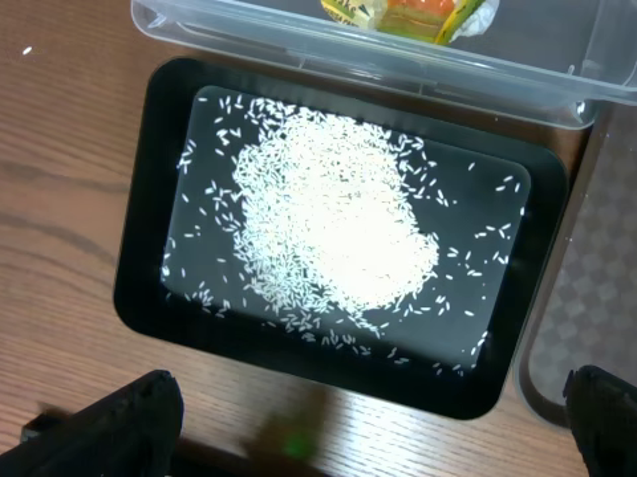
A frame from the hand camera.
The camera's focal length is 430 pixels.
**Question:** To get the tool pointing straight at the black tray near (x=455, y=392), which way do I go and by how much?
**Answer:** Right 64 millimetres, down 168 millimetres

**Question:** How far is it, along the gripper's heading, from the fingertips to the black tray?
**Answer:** 163 millimetres

